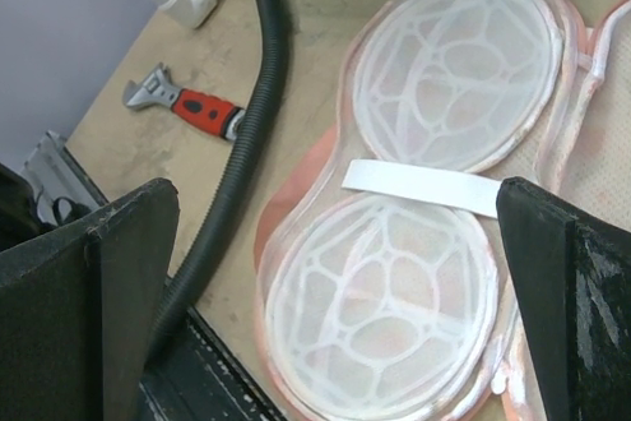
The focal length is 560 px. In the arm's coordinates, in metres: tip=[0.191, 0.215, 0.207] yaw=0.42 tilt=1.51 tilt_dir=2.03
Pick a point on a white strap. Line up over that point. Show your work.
White strap: pixel (465, 192)
Going straight down, the gripper lands at: (562, 336)
Offset right in the picture ≈ -0.034 m
Offset up in the picture ≈ 0.086 m
Picture right, in the arm's axes = (cos(yaw), sin(yaw)) = (cos(0.42), sin(0.42)) = (0.913, 0.408)
Picture up, in the arm's axes = (-sin(yaw), cos(yaw)) = (-0.408, 0.913)
Move = offset right × picture right + offset up × picture up = -0.034 × (0.913, 0.408) + 0.086 × (-0.408, 0.913) = (-0.066, 0.065) m
New position = tip + move = (0.191, 0.215) + (-0.066, 0.065) = (0.125, 0.280) m
Length of the move = √((-0.066)² + 0.065²) = 0.093 m
Lined up before moving (within 0.02 m)? 0.093 ≥ 0.02, so no
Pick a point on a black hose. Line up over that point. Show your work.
Black hose: pixel (207, 253)
Going straight down, the gripper lands at: (562, 336)
Offset right in the picture ≈ -0.254 m
Offset up in the picture ≈ 0.097 m
Picture right, in the arm's axes = (cos(yaw), sin(yaw)) = (cos(0.42), sin(0.42)) = (0.913, 0.408)
Picture up, in the arm's axes = (-sin(yaw), cos(yaw)) = (-0.408, 0.913)
Move = offset right × picture right + offset up × picture up = -0.254 × (0.913, 0.408) + 0.097 × (-0.408, 0.913) = (-0.271, -0.015) m
New position = tip + move = (0.191, 0.215) + (-0.271, -0.015) = (-0.080, 0.200) m
Length of the move = √((-0.271)² + (-0.015)²) = 0.271 m
Lined up before moving (within 0.02 m)? 0.271 ≥ 0.02, so no
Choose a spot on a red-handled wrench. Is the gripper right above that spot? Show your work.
Red-handled wrench: pixel (214, 115)
Going straight down, the gripper lands at: (562, 336)
Offset right in the picture ≈ -0.268 m
Offset up in the picture ≈ 0.238 m
Picture right, in the arm's axes = (cos(yaw), sin(yaw)) = (cos(0.42), sin(0.42)) = (0.913, 0.408)
Picture up, in the arm's axes = (-sin(yaw), cos(yaw)) = (-0.408, 0.913)
Move = offset right × picture right + offset up × picture up = -0.268 × (0.913, 0.408) + 0.238 × (-0.408, 0.913) = (-0.342, 0.108) m
New position = tip + move = (0.191, 0.215) + (-0.342, 0.108) = (-0.151, 0.323) m
Length of the move = √((-0.342)² + 0.108²) = 0.359 m
Lined up (within 0.02 m)? 0.359 ≥ 0.02, so no
